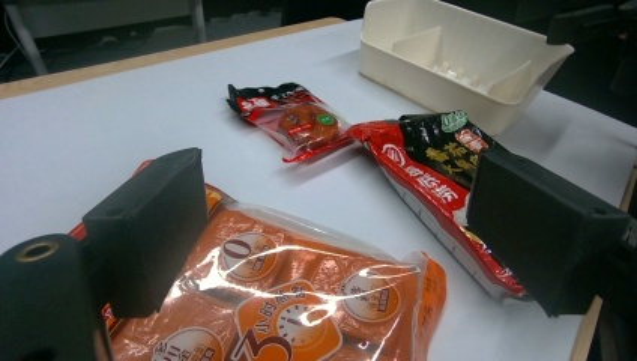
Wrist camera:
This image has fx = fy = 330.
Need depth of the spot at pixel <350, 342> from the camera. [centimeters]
17.2 cm

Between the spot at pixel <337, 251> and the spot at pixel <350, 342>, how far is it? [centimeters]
6.3 cm

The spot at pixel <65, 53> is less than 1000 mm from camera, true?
nope

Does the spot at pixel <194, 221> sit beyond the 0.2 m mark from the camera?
nope

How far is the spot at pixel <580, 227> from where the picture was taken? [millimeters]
66 mm

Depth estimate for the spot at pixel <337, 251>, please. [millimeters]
224 mm

